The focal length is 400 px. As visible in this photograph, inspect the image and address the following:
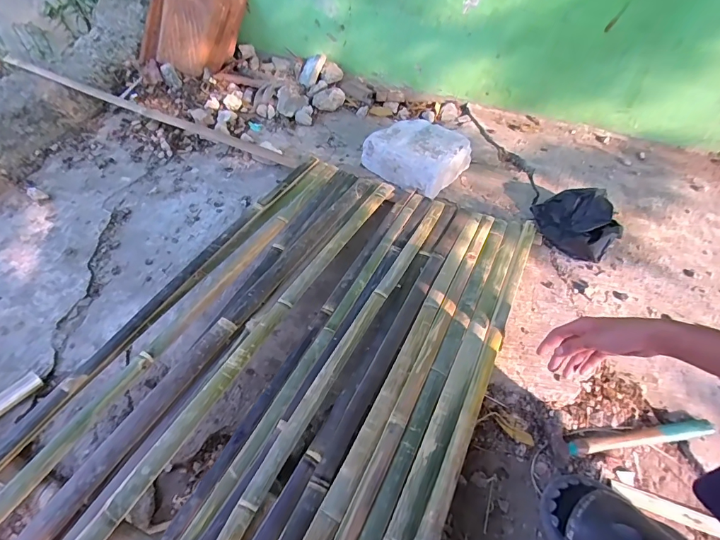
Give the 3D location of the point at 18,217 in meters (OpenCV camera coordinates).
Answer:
(-0.824, -0.127, 0.953)

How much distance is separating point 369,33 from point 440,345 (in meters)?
1.042

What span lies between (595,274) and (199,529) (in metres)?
0.881

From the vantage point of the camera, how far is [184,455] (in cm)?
62.1

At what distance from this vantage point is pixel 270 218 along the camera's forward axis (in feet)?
2.985

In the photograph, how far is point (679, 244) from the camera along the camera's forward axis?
3.115 ft

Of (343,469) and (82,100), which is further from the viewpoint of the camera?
(82,100)

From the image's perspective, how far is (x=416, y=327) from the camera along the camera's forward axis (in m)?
0.713

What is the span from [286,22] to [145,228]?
864 mm

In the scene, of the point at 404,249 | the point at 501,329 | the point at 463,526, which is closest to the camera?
the point at 463,526

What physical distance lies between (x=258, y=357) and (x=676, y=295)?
89.1 cm

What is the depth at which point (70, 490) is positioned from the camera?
505mm

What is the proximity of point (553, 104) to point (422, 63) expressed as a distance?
417 millimetres

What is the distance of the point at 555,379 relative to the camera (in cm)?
70.7

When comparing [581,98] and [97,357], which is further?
[581,98]

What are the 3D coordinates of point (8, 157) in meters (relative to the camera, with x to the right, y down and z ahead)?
(-0.926, -0.295, 1.040)

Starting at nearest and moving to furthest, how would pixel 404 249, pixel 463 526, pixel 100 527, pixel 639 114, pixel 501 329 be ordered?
1. pixel 100 527
2. pixel 463 526
3. pixel 501 329
4. pixel 404 249
5. pixel 639 114

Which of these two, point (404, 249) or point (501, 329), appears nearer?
point (501, 329)

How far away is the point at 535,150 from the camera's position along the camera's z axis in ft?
3.700

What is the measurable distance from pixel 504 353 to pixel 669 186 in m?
0.741

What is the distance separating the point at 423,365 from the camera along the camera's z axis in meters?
0.669

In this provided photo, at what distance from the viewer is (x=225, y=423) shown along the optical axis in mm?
653

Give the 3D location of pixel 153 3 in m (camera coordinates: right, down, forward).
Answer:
(-0.669, -0.864, 1.282)
